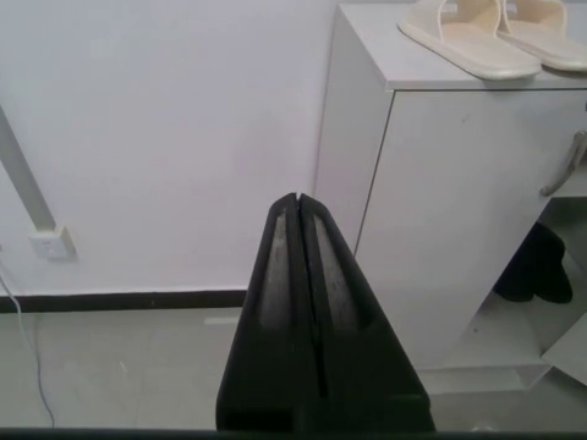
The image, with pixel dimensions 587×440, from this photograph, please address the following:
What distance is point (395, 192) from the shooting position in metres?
0.400

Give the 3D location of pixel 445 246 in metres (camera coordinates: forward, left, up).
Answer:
(0.471, -0.174, -0.030)

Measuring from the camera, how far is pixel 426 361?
0.689 meters

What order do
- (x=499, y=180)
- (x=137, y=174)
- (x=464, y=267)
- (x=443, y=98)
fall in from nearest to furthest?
1. (x=443, y=98)
2. (x=499, y=180)
3. (x=464, y=267)
4. (x=137, y=174)

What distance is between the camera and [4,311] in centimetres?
78.1

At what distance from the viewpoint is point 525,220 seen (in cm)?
45.8

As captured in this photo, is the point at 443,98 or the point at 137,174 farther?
the point at 137,174

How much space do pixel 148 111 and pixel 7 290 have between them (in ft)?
1.657

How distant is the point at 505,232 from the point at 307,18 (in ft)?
1.143

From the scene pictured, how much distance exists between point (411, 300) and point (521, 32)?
327 millimetres

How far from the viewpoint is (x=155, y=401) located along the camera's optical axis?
72.1 centimetres

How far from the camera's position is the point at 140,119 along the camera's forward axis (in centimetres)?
55.6

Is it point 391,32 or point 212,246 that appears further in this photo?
point 212,246

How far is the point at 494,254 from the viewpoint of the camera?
0.493m

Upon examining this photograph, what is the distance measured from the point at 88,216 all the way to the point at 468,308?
617 mm

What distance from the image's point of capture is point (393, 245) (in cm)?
45.6

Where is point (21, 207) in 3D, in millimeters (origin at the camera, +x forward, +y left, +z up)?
(626, 451, 21)

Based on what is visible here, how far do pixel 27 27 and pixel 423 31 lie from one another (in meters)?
0.455

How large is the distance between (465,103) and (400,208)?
0.117m

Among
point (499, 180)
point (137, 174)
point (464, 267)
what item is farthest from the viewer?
point (137, 174)

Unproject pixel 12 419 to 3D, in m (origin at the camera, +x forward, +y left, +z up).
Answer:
(0.673, 0.506, -0.361)

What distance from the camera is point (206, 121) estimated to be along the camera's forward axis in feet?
1.874
